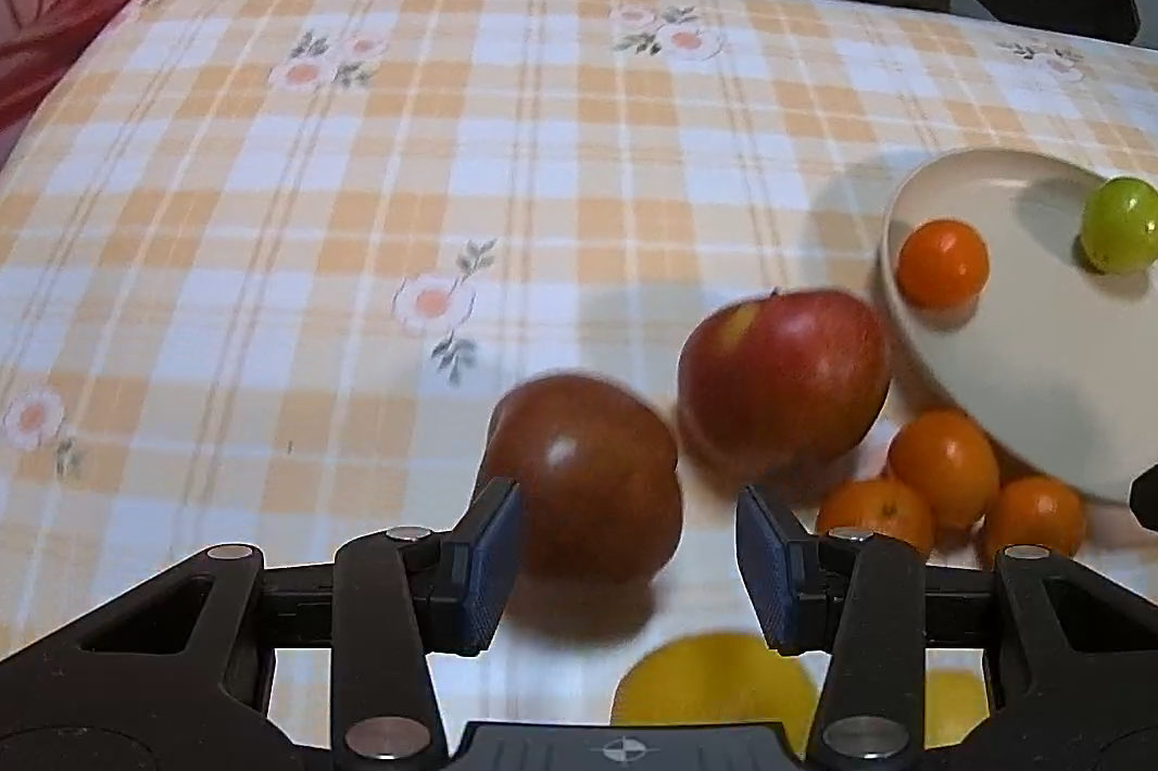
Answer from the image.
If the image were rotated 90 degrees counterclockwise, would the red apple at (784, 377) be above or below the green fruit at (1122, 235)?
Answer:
Below.
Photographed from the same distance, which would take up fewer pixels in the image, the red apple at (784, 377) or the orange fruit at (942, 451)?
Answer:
The orange fruit.
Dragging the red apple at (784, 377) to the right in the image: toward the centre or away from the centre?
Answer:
Away from the centre.
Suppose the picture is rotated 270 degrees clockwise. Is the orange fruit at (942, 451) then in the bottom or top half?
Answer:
Top.
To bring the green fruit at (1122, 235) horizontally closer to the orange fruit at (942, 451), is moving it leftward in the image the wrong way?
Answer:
No.
